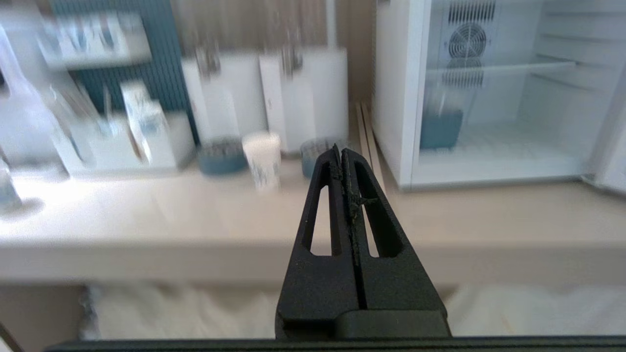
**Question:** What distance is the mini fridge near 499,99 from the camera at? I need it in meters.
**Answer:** I'd say 0.737 m.

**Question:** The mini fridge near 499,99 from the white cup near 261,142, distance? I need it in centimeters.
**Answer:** That's roughly 55.2 cm.

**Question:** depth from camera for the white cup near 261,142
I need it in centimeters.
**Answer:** I'd say 64.0 cm.

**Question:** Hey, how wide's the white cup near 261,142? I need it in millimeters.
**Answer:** Around 62 mm across.

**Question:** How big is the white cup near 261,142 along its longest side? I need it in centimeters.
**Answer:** Maybe 12.3 cm.

